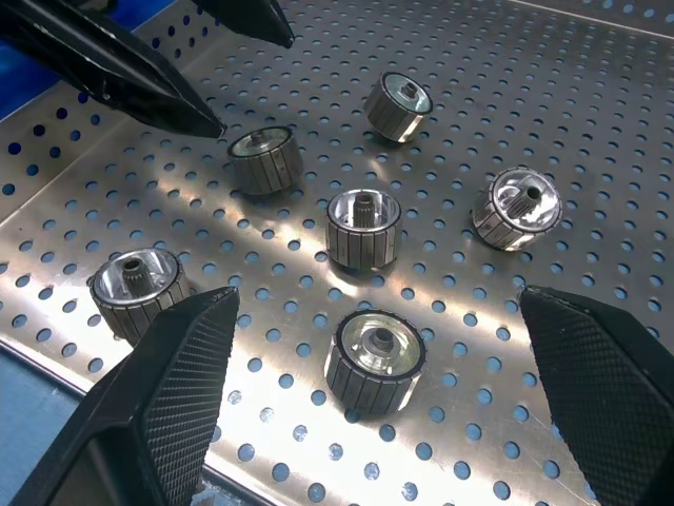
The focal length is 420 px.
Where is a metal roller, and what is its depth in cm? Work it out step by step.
Location: (143, 281)
Opposite edges: (104, 319), (172, 255)
Apparent span = √((172 - 104)² + (319 - 255)²) = 93 px
True span ≈ 3.7 cm
Depth = focal length · true span / apparent span = 420 · 3.7 / 93 = 16.7 cm
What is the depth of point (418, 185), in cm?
25.1
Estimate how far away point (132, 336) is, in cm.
17.4
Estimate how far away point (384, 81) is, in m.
0.253
